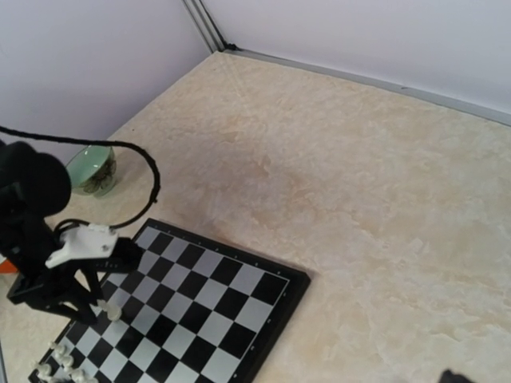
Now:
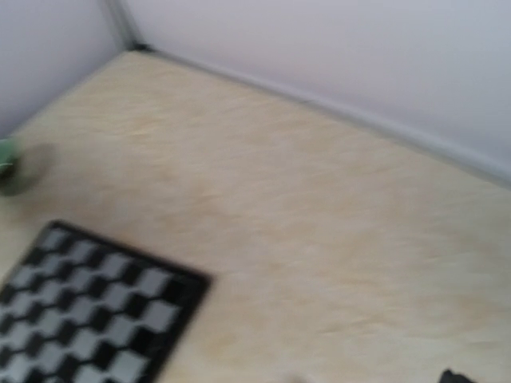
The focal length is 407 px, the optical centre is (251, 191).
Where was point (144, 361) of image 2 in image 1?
[240, 360]
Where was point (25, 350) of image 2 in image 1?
[121, 348]
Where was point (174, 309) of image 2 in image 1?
[273, 307]
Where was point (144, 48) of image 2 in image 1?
[234, 48]
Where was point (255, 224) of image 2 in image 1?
[356, 218]
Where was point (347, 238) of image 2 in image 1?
[454, 230]
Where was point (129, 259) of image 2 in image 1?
[226, 256]
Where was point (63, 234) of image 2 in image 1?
[159, 232]
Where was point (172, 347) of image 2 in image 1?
[269, 347]
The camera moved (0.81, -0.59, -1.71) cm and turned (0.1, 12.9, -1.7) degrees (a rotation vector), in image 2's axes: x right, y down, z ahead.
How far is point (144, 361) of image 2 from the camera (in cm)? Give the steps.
Same point in image 1: (240, 360)
Lens distortion: too large to triangulate
Estimated depth ~ 38.7 cm
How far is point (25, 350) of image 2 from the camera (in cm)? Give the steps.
Same point in image 1: (121, 348)
Lens distortion: too large to triangulate
Estimated depth ~ 42.1 cm
